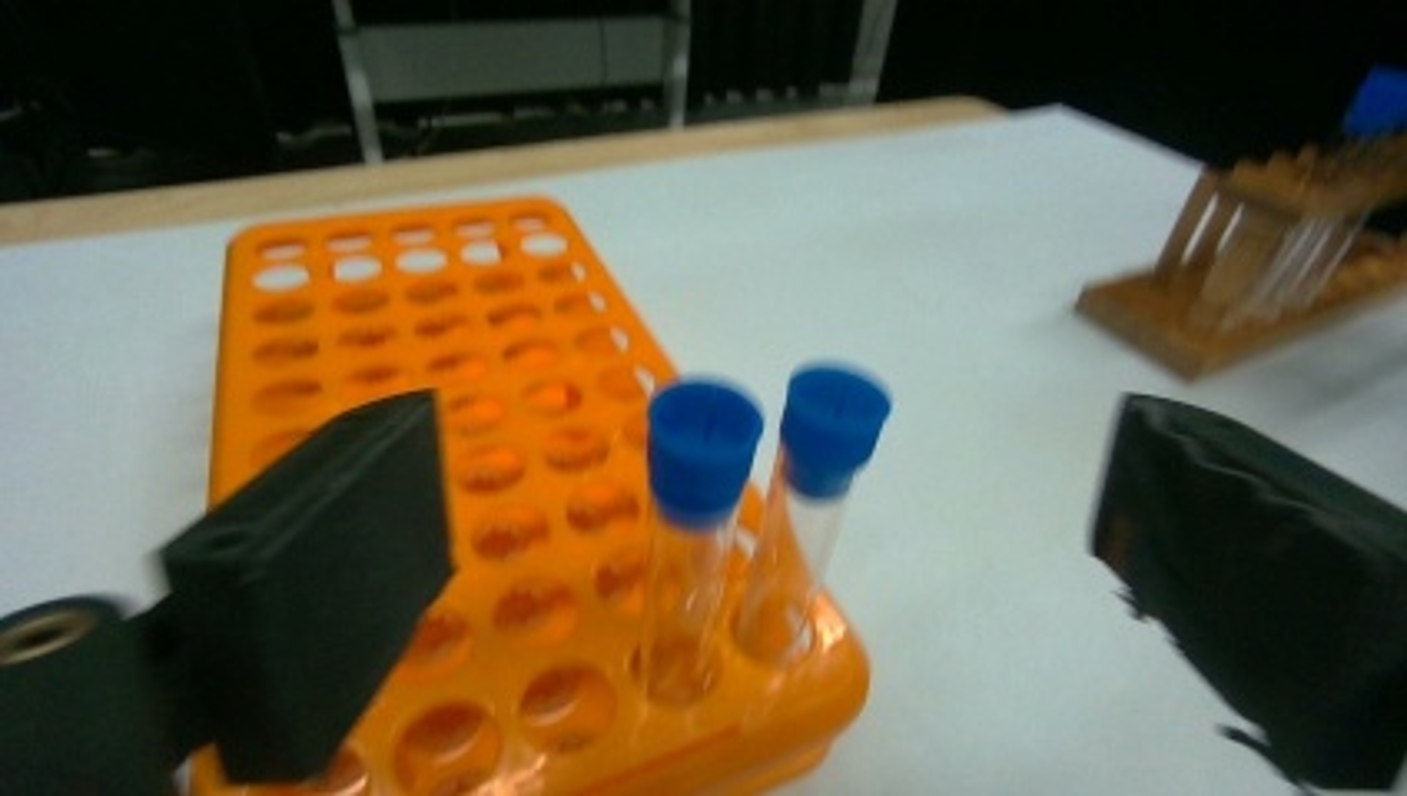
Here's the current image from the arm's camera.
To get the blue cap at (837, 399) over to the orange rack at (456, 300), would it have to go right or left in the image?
Left
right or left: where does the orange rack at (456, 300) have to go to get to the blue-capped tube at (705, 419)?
Right
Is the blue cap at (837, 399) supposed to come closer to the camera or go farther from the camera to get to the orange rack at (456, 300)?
Farther
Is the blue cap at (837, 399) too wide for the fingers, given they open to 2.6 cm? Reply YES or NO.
NO
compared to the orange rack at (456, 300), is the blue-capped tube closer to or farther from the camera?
Closer
